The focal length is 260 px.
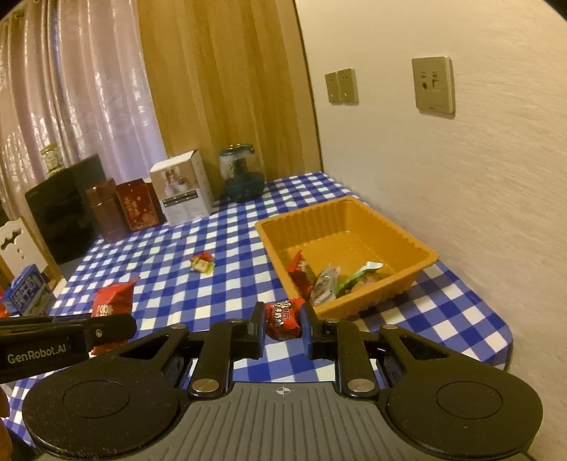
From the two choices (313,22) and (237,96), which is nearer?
(313,22)

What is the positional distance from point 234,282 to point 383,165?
15.30 inches

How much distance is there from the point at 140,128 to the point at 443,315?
1.78 m

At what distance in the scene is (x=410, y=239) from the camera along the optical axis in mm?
372

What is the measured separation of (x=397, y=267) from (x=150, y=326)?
1.420 feet

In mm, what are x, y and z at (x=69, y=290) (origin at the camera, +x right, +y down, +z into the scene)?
(-572, 121, 538)

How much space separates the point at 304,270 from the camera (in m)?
0.38

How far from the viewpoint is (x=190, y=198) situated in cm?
72.2

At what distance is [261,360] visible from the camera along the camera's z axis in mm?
319

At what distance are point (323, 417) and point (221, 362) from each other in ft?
0.11

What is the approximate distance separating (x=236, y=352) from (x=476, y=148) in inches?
14.35

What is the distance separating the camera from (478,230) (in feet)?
0.99

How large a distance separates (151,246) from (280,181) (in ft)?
1.56

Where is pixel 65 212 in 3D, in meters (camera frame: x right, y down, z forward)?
(-0.899, -0.136, 0.822)

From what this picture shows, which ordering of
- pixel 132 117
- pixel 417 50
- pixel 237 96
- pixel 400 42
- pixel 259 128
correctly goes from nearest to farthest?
pixel 417 50, pixel 400 42, pixel 237 96, pixel 259 128, pixel 132 117

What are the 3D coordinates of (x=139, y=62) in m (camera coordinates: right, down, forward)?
(-0.889, -1.135, 1.177)

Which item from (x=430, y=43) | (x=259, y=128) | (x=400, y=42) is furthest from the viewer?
(x=259, y=128)

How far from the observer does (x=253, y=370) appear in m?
0.31

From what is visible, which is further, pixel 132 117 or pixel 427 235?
pixel 132 117

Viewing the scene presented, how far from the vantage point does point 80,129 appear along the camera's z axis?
127.0 centimetres

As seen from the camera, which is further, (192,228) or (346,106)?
(192,228)

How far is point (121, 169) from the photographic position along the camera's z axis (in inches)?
58.38

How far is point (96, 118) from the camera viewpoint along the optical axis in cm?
128.3
